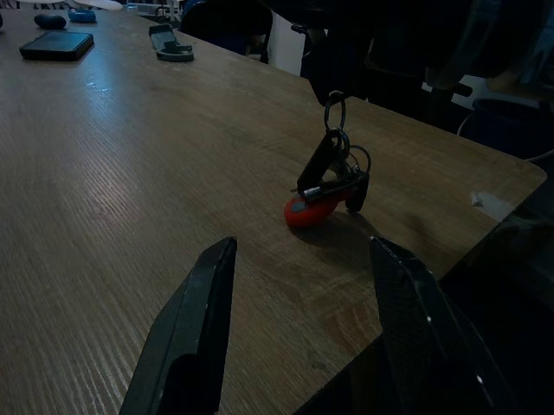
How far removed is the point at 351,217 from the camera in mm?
270

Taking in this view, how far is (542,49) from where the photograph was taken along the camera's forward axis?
0.167 meters

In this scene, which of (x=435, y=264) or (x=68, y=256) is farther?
(x=435, y=264)

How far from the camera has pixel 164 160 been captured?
0.313 metres

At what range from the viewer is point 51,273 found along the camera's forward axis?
0.192 meters

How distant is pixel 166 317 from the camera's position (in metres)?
0.075

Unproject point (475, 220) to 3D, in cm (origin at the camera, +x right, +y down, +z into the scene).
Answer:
(16.4, 1.5, 28.4)

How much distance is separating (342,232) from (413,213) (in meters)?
0.073

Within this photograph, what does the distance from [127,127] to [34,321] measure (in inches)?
9.53

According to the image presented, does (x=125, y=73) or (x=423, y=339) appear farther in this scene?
(x=125, y=73)

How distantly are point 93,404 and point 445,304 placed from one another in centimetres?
14.4

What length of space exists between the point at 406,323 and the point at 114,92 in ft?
1.561

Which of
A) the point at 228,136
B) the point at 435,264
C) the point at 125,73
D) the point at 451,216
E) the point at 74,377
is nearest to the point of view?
the point at 74,377

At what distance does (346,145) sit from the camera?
0.236 metres

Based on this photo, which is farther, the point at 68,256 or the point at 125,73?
the point at 125,73

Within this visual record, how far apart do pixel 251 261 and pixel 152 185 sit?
11.4cm

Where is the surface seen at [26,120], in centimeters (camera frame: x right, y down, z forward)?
(-26.2, -8.5, 35.2)

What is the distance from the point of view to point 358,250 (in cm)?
23.7

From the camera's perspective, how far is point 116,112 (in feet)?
1.286

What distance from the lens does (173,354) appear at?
0.214 ft

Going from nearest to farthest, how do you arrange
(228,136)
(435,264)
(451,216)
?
(435,264), (451,216), (228,136)

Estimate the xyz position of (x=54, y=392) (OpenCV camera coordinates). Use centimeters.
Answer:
(-9.4, 8.1, 14.1)

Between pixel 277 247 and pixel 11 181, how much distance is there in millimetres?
213
